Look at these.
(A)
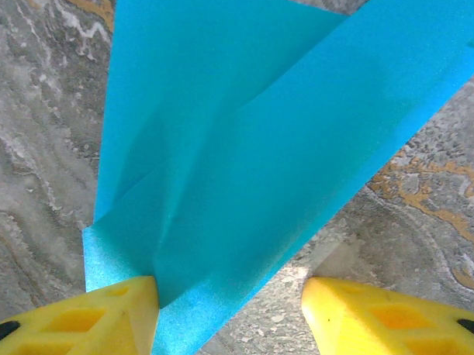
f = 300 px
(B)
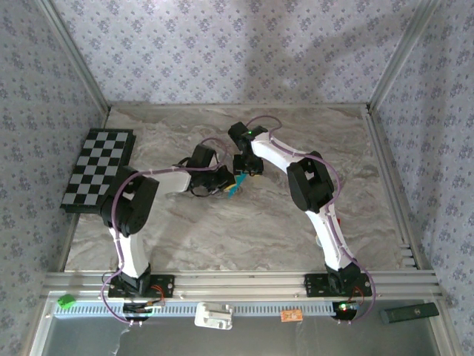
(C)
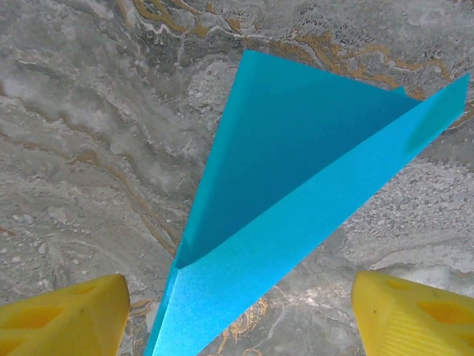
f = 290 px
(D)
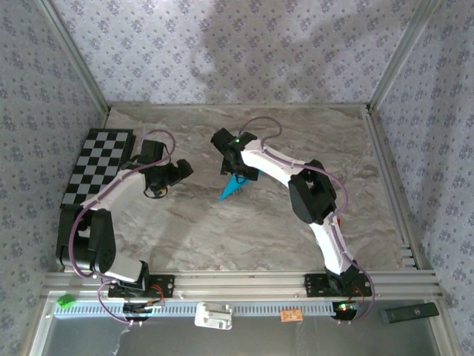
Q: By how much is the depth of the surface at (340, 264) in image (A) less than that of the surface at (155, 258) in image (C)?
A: 60 mm.
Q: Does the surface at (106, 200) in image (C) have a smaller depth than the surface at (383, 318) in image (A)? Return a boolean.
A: False
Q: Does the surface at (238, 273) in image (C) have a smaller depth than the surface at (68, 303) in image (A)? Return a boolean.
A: False
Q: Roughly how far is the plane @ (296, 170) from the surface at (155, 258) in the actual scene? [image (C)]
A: 82 mm.
